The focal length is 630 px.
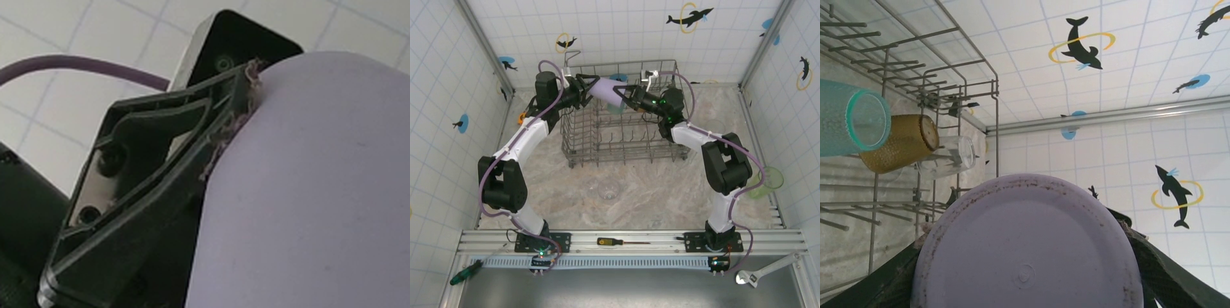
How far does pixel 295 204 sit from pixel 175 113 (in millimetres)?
89

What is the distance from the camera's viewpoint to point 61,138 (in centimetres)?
67.7

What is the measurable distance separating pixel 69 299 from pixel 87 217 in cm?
2.4

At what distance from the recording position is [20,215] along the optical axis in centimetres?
26.6

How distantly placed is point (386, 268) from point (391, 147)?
3.4 cm

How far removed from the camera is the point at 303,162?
10.3cm

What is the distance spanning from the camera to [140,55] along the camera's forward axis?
0.67 metres

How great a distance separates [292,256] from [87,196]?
11.9 cm

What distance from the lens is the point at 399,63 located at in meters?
0.67

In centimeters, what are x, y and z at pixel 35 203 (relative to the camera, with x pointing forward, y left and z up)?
(27.1, 7.4, -2.1)

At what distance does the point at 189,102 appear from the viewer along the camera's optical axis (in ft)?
0.56

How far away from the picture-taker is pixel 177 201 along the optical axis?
15.5 centimetres

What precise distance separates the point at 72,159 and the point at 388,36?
0.36m

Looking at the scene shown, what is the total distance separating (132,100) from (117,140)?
0.047ft

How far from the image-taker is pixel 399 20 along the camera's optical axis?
66.5cm

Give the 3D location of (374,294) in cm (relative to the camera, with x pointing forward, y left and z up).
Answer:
(6.4, -1.7, -1.4)

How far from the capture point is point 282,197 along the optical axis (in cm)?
9.5

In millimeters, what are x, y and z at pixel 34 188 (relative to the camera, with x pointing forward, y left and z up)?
(274, 76, -15)
